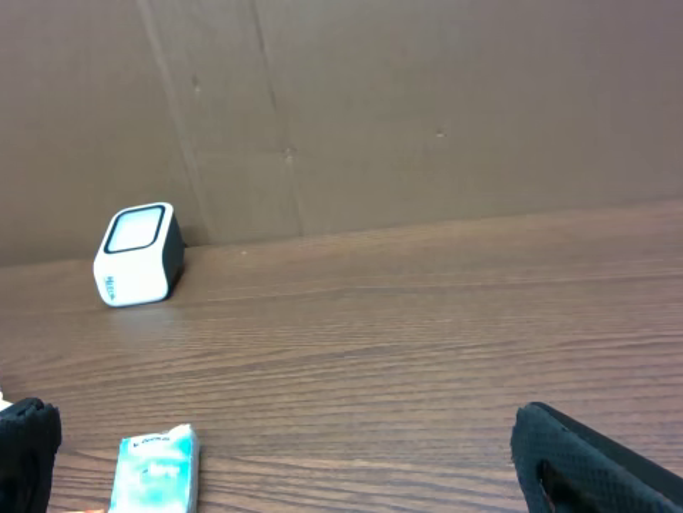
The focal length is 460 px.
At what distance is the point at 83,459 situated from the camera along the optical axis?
33.2 cm

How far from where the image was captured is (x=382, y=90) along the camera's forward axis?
1.795ft

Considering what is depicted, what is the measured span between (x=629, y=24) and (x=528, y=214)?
0.22 metres

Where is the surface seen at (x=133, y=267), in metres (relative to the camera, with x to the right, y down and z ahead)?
(-0.245, 0.013, 0.521)

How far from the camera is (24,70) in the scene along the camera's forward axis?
0.59 metres

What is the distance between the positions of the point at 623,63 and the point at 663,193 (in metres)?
0.16

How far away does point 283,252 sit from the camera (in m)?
0.61

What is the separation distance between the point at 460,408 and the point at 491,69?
37.4cm

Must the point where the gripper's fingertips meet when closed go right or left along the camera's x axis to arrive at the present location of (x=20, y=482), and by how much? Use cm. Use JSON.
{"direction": "left", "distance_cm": 4.8}

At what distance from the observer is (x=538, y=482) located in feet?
0.29

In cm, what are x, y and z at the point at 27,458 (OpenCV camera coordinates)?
(-5.8, 3.7, 7.9)

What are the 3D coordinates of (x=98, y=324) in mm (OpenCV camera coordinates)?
(-285, 79, 515)

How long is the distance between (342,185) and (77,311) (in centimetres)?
37.6

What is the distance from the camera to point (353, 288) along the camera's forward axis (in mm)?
500

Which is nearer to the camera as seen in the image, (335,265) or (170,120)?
(335,265)

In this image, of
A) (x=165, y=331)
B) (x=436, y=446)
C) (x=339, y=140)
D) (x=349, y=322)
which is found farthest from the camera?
(x=339, y=140)

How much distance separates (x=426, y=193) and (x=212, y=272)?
0.960ft

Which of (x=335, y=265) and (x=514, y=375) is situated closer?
(x=514, y=375)

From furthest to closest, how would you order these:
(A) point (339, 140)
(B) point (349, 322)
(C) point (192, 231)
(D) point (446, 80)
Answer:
1. (C) point (192, 231)
2. (A) point (339, 140)
3. (D) point (446, 80)
4. (B) point (349, 322)

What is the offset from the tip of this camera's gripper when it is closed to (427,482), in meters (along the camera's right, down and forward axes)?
(0.061, 0.101, 0.189)

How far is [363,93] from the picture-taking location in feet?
1.81

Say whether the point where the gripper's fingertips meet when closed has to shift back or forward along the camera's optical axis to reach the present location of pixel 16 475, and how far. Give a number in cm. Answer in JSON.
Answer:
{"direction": "back", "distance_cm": 1.9}

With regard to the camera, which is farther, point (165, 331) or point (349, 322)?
point (165, 331)

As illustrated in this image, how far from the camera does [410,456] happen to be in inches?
11.88

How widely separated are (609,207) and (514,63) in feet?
0.68

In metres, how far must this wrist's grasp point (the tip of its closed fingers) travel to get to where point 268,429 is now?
0.26

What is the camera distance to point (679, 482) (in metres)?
0.07
